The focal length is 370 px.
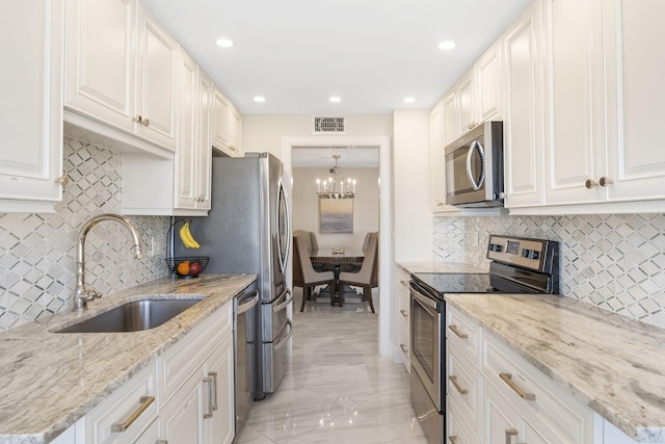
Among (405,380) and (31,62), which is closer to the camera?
(31,62)

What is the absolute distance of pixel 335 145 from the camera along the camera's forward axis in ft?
11.9

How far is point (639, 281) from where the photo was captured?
1458 mm

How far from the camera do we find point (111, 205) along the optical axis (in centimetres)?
203

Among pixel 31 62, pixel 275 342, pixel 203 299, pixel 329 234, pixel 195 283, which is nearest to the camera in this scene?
pixel 31 62

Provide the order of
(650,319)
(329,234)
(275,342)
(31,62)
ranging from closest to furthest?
(31,62), (650,319), (275,342), (329,234)

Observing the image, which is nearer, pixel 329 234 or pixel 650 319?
pixel 650 319

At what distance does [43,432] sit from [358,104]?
10.3 feet

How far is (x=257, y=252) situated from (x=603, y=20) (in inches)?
87.6

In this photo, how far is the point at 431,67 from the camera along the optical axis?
256 centimetres

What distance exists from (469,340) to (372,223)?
18.7 feet

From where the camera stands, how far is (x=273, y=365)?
2766 millimetres

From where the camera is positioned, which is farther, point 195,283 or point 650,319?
point 195,283

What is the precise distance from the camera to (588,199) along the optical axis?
1.35m

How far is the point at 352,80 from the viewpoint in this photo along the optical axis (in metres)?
2.80

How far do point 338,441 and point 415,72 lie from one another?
2.49m

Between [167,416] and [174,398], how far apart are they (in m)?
0.06

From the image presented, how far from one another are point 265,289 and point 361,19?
5.99ft

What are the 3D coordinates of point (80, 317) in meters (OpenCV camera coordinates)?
(-1.03, 0.39, 1.51)

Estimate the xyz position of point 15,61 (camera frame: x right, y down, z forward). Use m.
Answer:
(-0.86, -0.43, 1.00)

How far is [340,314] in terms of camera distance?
5176mm

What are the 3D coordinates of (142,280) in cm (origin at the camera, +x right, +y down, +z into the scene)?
(-118, 36, 230)

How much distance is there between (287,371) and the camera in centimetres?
325
